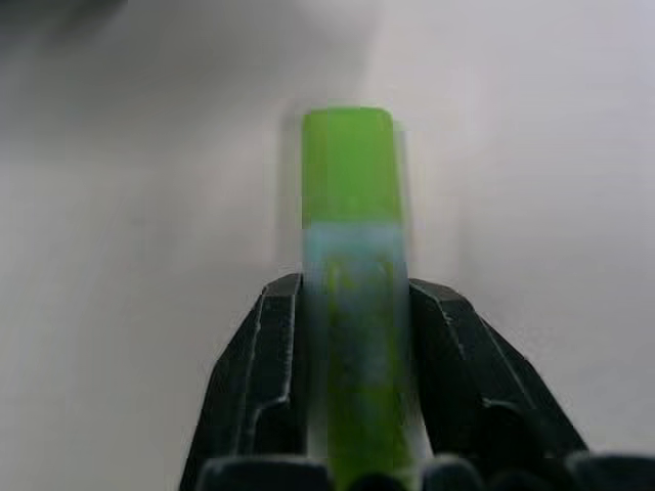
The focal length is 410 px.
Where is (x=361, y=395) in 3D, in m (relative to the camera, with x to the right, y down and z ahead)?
(0.008, 0.030, 0.079)

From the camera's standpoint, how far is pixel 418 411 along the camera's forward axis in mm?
79

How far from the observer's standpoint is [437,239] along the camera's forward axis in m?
0.110

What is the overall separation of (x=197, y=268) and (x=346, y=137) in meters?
0.052

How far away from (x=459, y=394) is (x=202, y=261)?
2.87 inches

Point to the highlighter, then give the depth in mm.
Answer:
(350,306), 84 mm

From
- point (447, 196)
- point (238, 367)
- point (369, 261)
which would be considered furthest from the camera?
point (447, 196)

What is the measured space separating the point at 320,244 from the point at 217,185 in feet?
0.138

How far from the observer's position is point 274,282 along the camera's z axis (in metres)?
0.087

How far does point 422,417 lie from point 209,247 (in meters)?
0.068

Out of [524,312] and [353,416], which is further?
[524,312]

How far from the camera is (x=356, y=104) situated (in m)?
0.123

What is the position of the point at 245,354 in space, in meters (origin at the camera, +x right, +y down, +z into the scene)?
(-0.012, 0.018, 0.065)

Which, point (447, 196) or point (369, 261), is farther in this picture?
point (447, 196)

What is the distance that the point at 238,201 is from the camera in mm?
114

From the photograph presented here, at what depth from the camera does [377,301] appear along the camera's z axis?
0.084 metres

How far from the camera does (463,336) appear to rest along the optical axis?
0.067 metres

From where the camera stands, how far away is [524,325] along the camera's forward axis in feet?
0.336
